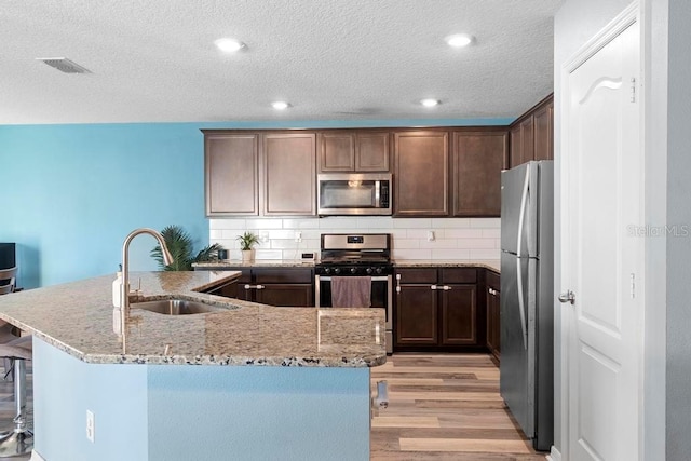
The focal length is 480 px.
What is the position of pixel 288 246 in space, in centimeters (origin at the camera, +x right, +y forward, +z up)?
(-61, 514, -17)

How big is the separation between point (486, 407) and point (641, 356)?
179 centimetres

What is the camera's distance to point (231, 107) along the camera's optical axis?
4.47m

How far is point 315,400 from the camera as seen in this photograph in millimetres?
1506

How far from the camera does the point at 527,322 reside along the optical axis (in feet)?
9.11

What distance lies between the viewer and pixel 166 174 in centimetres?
523

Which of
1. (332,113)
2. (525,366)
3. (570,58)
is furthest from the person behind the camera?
(332,113)

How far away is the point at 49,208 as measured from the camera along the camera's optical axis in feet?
17.4

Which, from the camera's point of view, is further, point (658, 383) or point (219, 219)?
point (219, 219)

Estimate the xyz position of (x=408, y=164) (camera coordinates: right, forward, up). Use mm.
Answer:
(629, 4801, 656)

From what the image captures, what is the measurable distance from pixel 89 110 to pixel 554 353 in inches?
176

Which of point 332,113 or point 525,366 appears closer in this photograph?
point 525,366

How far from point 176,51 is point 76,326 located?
2.00 m

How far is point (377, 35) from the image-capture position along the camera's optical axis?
2.79 metres

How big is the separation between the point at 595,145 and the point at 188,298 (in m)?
2.01

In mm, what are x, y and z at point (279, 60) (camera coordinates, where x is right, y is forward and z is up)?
(-444, 3225, 1134)

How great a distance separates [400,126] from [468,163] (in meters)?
0.78

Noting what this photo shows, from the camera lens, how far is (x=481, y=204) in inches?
188

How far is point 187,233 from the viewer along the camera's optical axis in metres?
5.23

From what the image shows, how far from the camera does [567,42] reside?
7.79ft

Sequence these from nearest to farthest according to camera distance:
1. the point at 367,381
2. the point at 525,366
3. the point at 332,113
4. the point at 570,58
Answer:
the point at 367,381 → the point at 570,58 → the point at 525,366 → the point at 332,113

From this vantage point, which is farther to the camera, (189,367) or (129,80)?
(129,80)

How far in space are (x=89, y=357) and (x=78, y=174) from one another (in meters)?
4.61
